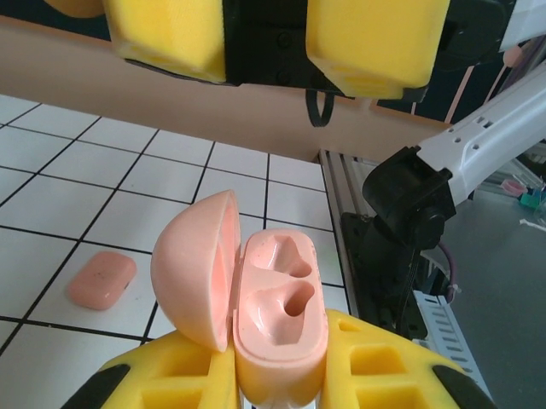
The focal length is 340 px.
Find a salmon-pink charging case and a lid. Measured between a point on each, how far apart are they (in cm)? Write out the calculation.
Salmon-pink charging case: pixel (275, 314), depth ≈ 7.3 cm
Lid: pixel (198, 247), depth ≈ 6.6 cm
Difference in the image plane ≈ 2.2 cm
Depth difference = 7.3 - 6.6 = 0.7 cm
Total distance = √(difference in the image plane² + depth difference²) = √(2.2² + 0.7²) = 2.3 cm
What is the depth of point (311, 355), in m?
0.064
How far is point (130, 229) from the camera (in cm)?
39.0
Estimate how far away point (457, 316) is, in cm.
39.9
